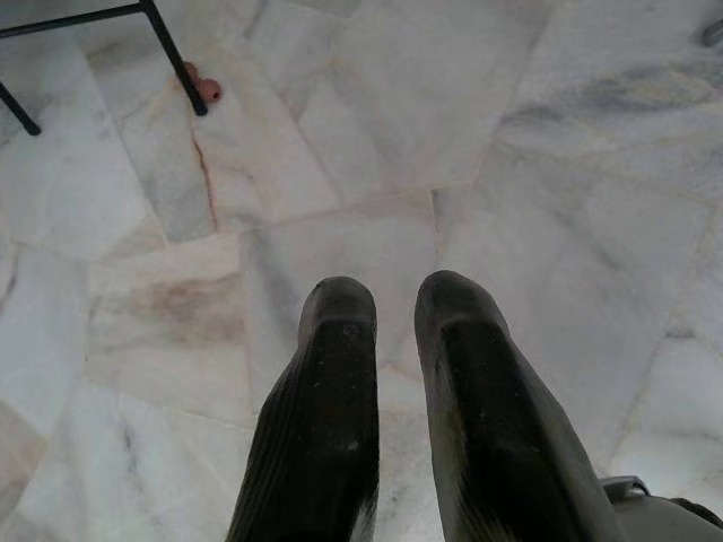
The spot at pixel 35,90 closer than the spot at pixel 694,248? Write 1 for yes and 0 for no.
0
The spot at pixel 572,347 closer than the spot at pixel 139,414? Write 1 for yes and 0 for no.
1
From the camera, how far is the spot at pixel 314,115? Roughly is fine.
The camera is 84 cm from the spot at pixel 314,115.
